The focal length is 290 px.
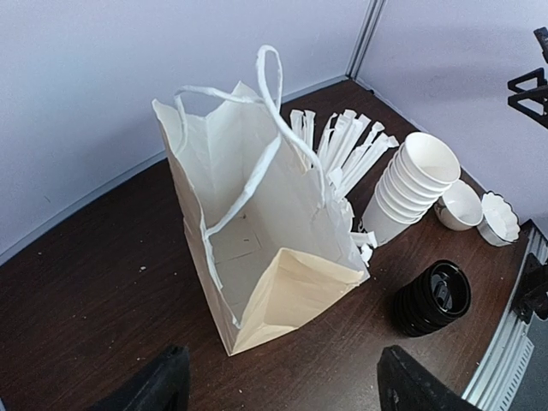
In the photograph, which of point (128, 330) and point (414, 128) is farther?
point (414, 128)

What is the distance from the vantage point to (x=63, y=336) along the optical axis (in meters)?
0.330

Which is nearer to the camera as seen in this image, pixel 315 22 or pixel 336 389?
pixel 336 389

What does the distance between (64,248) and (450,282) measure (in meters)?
0.641

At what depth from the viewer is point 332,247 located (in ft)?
0.677

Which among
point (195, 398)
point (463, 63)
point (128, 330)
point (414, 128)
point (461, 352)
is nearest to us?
point (195, 398)

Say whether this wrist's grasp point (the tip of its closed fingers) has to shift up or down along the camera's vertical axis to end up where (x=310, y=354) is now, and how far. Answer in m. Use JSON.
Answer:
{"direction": "down", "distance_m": 0.152}

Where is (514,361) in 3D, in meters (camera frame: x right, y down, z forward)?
(0.475, 0.301, 0.401)

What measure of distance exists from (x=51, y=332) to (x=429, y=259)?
26.76 inches

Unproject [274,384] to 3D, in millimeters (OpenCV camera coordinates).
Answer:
(-10, 239, 357)

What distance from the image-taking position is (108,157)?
46.1 centimetres

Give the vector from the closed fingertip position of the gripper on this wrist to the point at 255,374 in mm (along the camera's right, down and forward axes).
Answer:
(-38, 173, 268)

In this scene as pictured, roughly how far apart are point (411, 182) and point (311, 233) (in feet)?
0.598

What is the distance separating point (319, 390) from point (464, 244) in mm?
428

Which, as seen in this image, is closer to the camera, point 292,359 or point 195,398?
point 195,398

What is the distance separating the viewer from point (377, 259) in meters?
0.487

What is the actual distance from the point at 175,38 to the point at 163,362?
1.564 ft

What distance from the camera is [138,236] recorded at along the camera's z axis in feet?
1.450

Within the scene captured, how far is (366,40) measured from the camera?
0.723 meters

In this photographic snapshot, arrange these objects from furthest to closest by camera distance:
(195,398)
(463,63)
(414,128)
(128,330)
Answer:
1. (414,128)
2. (463,63)
3. (128,330)
4. (195,398)

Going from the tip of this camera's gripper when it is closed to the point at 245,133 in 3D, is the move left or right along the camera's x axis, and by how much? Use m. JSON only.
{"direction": "left", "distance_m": 0.038}

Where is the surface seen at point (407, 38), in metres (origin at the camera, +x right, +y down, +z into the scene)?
(0.347, -0.486, 0.643)

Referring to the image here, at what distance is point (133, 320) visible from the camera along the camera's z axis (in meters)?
0.370

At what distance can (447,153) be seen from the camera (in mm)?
354

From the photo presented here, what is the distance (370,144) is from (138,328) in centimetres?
41.0

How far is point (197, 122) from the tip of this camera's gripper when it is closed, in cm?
20.3

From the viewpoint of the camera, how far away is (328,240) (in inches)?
8.39
